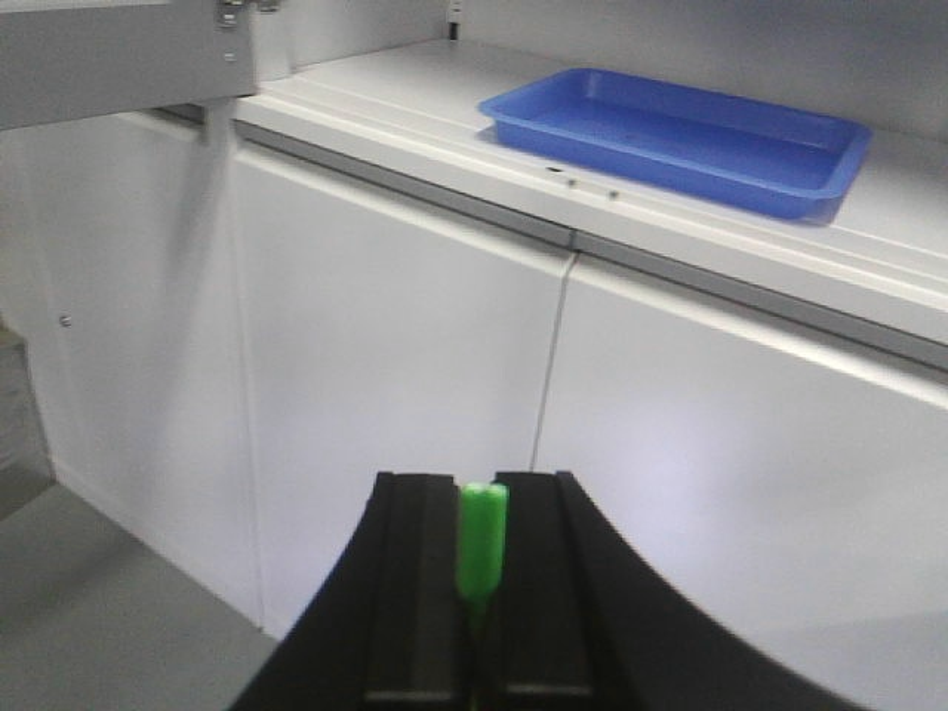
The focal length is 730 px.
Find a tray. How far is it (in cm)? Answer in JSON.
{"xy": [768, 159], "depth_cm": 71.7}
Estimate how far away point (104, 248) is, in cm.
105.8
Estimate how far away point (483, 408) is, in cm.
76.5
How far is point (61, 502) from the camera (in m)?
1.471
